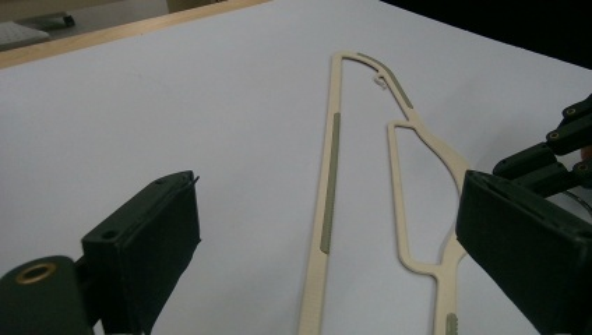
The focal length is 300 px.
closest to cam between the grey ribbed strips at (331, 183) and point (108, 77)? Tell me briefly.
Looks like the grey ribbed strips at (331, 183).
Depth reading at point (123, 18)? Round it. Tell me briefly.
Estimated at 185 cm.
is point (447, 91) nearer to camera compared to point (358, 145)
Write 1 for yes and 0 for no.
0
Point (208, 212) or point (134, 127): which one is farther away from the camera? Tell me briefly.
Point (134, 127) sits farther back.
If I'm looking through this camera, how far away is point (362, 291)? Round it. Tell me briefly.
The camera is 18 cm from point (362, 291).
